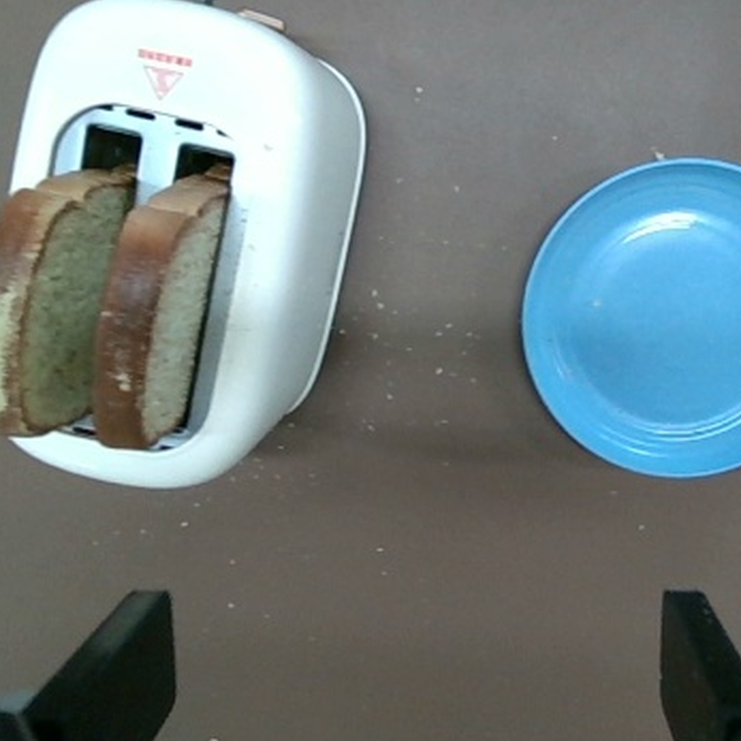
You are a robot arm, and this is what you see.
What lateral correction lines the TCP up with the bread slice at column 54, row 233?
About 5.8 in to the left, I think.
to reach the blue plate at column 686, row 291 the gripper should move how much each direction in its frame
5.6 in to the right, 1.3 in up and 14.1 in forward in the gripper frame.
Quick one: depth of the bread slice at column 54, row 233?
That's 12.1 in.
In the gripper's own coordinates, how far up or down is the bread slice at column 54, row 233 from its approach axis?
That's 2.9 in up, gripper frame.
